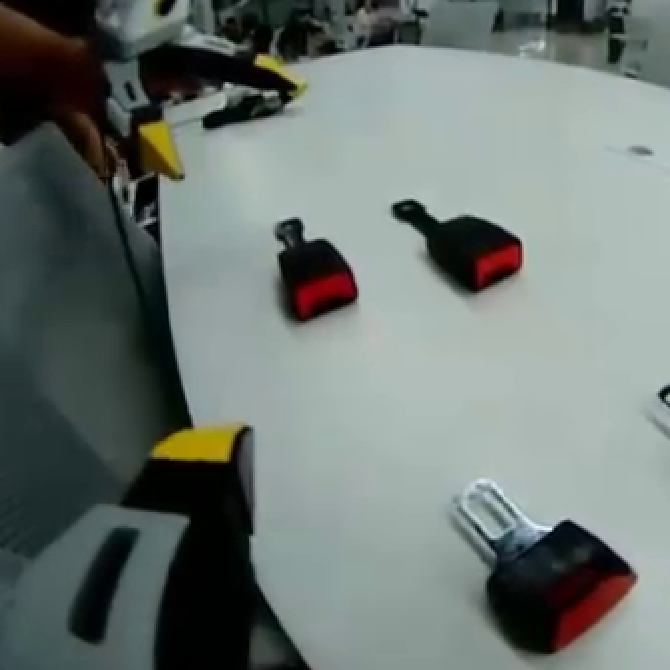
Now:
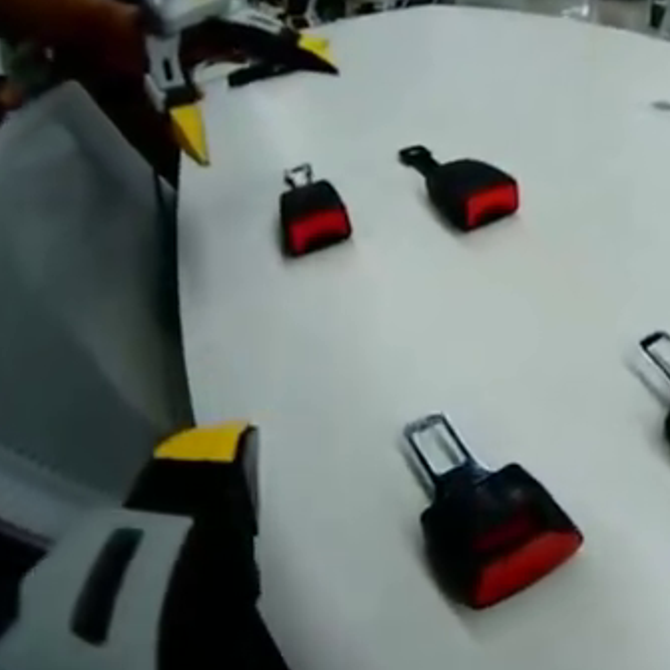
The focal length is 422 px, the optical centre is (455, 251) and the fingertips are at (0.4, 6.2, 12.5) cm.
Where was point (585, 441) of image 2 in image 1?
[618, 490]
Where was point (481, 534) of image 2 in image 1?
[550, 589]
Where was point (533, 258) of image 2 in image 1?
[540, 316]
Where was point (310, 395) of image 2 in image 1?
[345, 470]
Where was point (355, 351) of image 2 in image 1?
[384, 422]
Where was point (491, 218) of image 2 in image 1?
[497, 277]
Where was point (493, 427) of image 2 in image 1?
[533, 487]
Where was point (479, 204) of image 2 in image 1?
[486, 265]
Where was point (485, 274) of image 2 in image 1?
[497, 335]
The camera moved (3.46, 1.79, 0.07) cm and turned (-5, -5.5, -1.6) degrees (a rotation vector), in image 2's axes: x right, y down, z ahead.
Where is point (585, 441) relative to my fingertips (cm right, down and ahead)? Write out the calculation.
In image 1: (618, 490)
Lens distortion: too large to triangulate
Estimated depth ≈ 17.4 cm
Right of the camera ≈ 6.0 cm
Down from the camera ≈ 8.8 cm
From the fingertips = (right, down, depth) - fingertips = (6.0, 8.8, 17.4) - (0.4, 6.2, 12.5) = (5.6, 2.6, 4.9) cm
Between the fingers? no
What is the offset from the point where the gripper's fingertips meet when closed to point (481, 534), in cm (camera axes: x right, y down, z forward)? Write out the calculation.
In image 1: (550, 589)
Lens distortion: too large to triangulate
Estimated depth ≈ 11.7 cm
Right of the camera ≈ 0.9 cm
Down from the camera ≈ 9.4 cm
From the fingertips = (right, down, depth) - fingertips = (0.9, 9.4, 11.7) - (0.4, 6.2, 12.5) = (0.5, 3.2, -0.8) cm
Between the fingers? no
